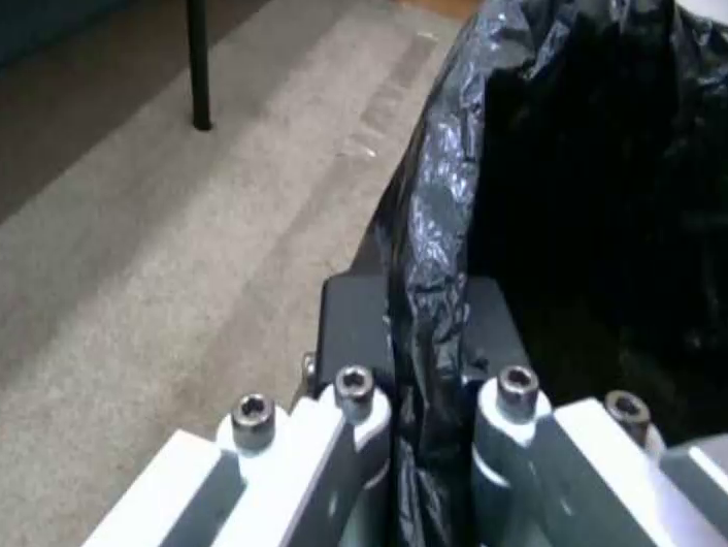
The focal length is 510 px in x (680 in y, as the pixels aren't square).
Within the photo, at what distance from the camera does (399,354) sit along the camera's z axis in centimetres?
10.4

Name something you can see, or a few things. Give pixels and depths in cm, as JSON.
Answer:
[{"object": "black liner bag", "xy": [441, 237], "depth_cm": 10.9}]

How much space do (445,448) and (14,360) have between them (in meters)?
0.496

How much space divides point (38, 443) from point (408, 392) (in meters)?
0.431

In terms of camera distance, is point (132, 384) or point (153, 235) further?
point (153, 235)

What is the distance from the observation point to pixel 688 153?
0.187 meters

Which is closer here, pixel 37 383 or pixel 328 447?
pixel 328 447

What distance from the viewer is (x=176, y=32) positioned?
0.907 meters

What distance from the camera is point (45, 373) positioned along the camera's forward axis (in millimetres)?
454

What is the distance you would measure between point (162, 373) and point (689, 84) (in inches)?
17.47

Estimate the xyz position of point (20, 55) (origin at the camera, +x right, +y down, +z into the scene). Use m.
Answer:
(-0.274, -0.130, 0.391)

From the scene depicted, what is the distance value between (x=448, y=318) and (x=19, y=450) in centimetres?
44.2

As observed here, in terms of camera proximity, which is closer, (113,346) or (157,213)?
(113,346)

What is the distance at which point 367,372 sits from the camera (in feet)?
0.312

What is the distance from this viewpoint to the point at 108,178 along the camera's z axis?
2.081 ft

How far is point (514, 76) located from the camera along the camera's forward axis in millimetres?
138

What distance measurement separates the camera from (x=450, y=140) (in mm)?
120

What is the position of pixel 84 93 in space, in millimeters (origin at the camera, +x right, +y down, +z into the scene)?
(-419, -202, 738)
